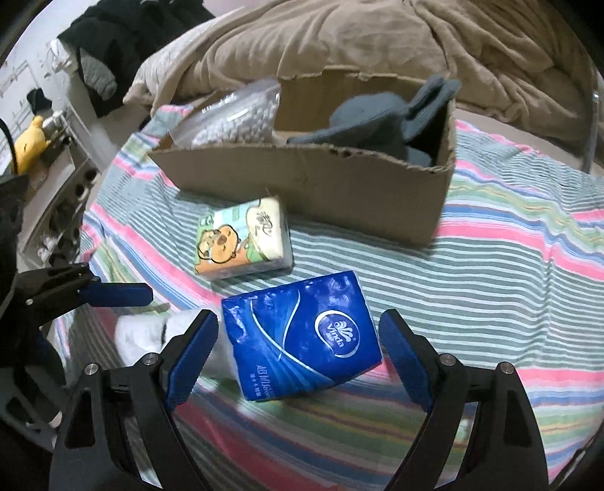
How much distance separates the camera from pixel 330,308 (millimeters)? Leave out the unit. 113
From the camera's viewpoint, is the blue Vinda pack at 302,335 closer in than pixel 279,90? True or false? true
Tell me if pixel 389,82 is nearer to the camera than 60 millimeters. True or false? false
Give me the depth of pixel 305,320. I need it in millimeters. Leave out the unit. 110
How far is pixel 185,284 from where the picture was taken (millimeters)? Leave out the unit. 175
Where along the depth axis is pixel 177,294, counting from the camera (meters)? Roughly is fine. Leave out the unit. 0.17
